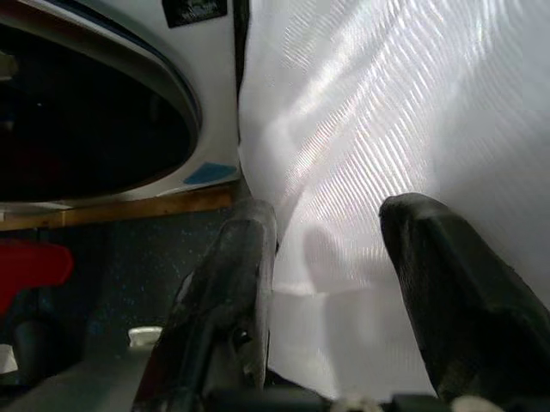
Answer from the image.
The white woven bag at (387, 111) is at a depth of 10.9 centimeters.
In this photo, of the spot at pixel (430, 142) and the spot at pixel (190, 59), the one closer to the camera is the spot at pixel (430, 142).
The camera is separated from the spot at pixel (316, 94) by 16.9 centimeters.
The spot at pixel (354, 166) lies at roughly 12.4 centimeters from the camera.
